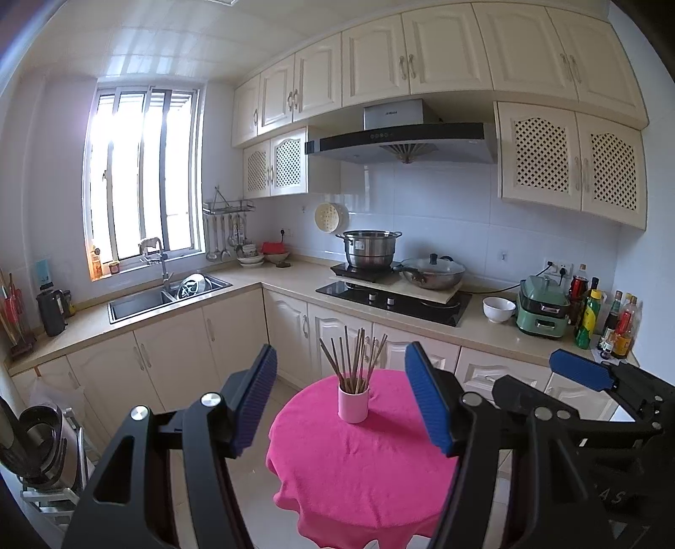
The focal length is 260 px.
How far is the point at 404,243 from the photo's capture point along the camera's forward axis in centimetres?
154.6

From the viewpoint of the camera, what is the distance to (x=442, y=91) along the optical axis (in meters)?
0.789

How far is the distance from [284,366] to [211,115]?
1.958 m

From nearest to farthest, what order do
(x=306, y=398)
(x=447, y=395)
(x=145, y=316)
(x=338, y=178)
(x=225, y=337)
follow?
(x=447, y=395)
(x=306, y=398)
(x=145, y=316)
(x=225, y=337)
(x=338, y=178)

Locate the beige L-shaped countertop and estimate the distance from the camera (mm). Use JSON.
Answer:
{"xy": [485, 327], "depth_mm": 936}

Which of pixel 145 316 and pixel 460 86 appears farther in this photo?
pixel 145 316

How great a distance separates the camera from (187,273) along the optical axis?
5.442 feet

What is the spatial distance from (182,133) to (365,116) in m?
1.431

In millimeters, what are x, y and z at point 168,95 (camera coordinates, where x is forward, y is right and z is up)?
(1233, -1275, 1391)

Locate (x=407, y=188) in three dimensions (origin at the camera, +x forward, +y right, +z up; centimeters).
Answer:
(144.1, 40.5, 55.6)

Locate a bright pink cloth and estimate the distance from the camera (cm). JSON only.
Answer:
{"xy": [363, 456], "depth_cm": 51.2}

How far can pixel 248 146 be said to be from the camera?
5.739 feet

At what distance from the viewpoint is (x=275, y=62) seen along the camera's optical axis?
1.248m

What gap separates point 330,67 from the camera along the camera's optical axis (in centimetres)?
104.8

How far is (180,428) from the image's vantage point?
0.068 metres

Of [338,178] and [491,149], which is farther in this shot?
[338,178]

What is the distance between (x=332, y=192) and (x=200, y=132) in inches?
44.39

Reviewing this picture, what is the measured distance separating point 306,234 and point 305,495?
1828 mm

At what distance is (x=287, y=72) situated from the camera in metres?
1.219
